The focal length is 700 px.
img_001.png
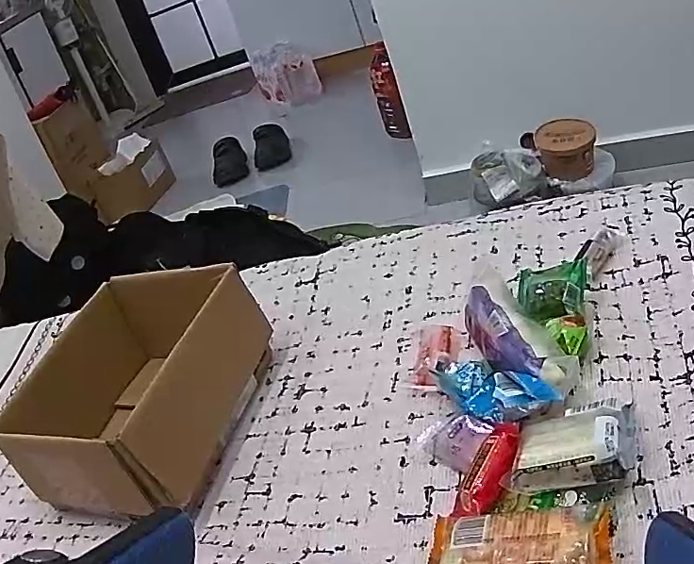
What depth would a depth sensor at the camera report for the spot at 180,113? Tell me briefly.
Roughly 3.1 m from the viewpoint.
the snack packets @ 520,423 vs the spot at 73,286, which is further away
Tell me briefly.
It's the spot at 73,286.
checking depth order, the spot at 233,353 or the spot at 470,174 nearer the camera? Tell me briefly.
Closer: the spot at 233,353
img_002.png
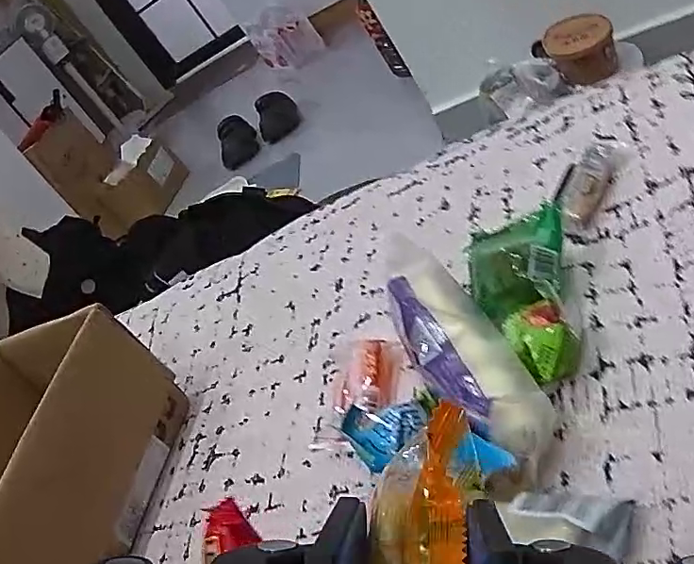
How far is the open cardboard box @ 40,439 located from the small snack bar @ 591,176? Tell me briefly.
approx 0.3 m
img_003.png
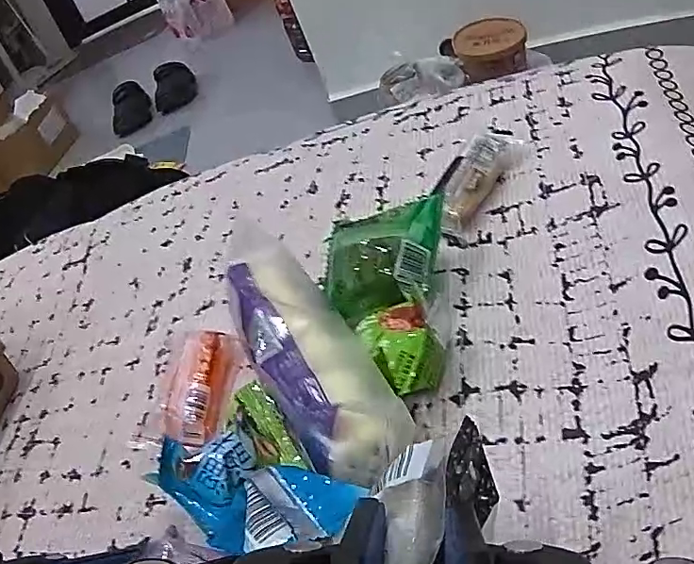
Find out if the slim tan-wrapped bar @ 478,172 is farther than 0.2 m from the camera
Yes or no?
Yes
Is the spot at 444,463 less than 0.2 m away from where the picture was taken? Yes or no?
Yes
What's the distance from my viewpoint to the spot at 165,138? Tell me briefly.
Close to 1.8 m.
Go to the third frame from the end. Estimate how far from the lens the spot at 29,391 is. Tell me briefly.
The depth is 0.5 m.
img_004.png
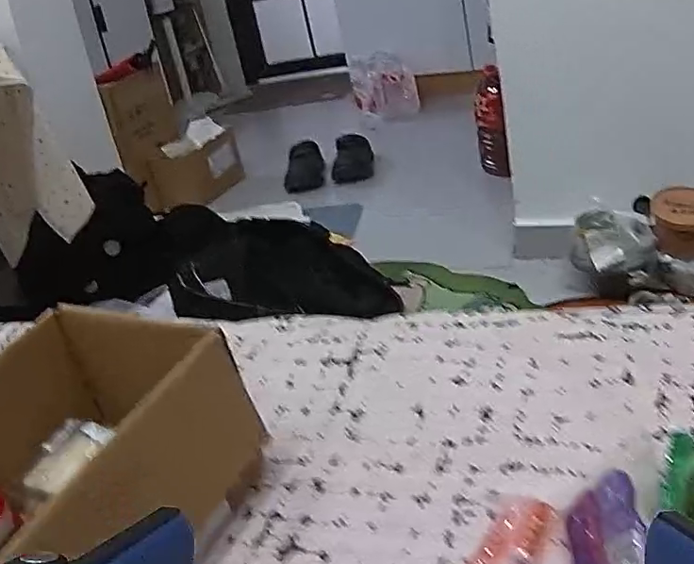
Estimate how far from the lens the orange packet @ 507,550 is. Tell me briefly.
I'd say 0.3 m.
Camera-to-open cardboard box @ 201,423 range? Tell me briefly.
Around 0.3 m.
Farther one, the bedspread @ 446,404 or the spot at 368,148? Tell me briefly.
The spot at 368,148 is further.
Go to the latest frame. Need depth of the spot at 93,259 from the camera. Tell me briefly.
Around 1.5 m.
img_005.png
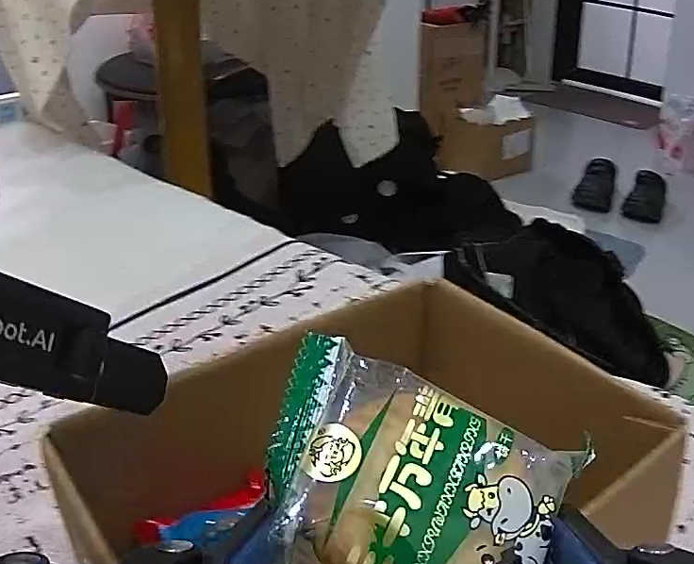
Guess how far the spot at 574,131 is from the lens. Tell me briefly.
The camera is 2.4 m from the spot at 574,131.
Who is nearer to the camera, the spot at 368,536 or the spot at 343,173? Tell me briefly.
Closer: the spot at 368,536
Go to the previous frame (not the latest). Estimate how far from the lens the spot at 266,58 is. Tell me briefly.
Approximately 3.3 m.
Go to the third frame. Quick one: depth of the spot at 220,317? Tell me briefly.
The spot at 220,317 sits about 0.3 m away.
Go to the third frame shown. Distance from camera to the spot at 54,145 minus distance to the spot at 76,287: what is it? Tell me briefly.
The spot at 54,145 is 1.5 m farther back.
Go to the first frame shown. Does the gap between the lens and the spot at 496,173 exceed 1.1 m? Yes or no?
Yes
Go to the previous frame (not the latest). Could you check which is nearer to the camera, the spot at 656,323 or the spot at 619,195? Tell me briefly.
The spot at 656,323, it seems.
